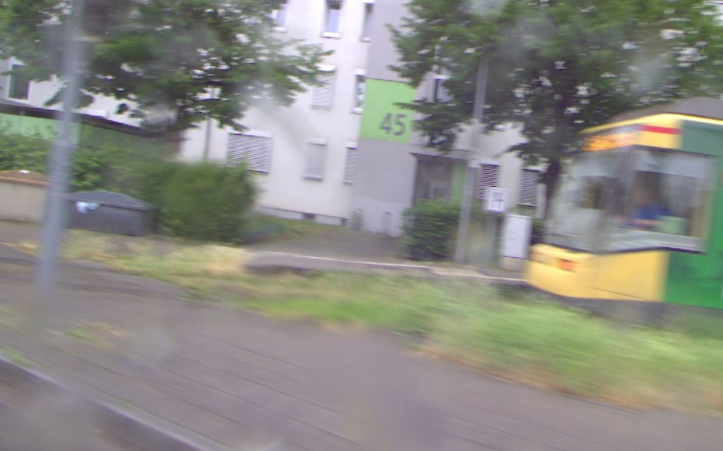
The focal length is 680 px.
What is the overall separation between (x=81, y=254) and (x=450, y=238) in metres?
7.45

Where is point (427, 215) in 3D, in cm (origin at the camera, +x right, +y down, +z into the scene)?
(148, -20, 1471)

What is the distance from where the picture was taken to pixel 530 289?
9.87 metres

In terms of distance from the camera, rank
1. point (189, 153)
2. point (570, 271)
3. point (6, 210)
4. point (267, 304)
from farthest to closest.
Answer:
point (189, 153), point (6, 210), point (570, 271), point (267, 304)

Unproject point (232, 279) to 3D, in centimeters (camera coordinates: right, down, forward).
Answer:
(-182, 75, 1003)

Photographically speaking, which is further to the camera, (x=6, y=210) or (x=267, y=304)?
(x=6, y=210)

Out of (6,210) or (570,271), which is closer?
(570,271)

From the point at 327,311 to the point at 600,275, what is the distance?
3596mm

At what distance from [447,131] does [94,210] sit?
8.27m

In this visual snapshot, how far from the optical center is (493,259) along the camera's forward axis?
14334 mm

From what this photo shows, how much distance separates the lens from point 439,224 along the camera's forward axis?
14.7 meters

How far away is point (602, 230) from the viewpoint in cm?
861

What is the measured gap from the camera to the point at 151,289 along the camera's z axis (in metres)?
8.74

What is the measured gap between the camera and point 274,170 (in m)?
26.3

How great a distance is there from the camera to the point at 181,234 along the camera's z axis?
14.4m

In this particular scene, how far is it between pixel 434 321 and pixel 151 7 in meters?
12.1

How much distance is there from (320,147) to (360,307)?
1857cm

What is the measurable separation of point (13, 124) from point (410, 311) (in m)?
13.4

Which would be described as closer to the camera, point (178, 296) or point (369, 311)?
point (369, 311)

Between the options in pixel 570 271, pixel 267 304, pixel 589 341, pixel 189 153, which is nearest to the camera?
pixel 589 341

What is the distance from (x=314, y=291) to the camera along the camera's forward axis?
31.4ft

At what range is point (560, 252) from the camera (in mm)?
9307

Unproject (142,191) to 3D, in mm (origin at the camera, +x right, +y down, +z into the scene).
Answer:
(-4483, -699, 14599)
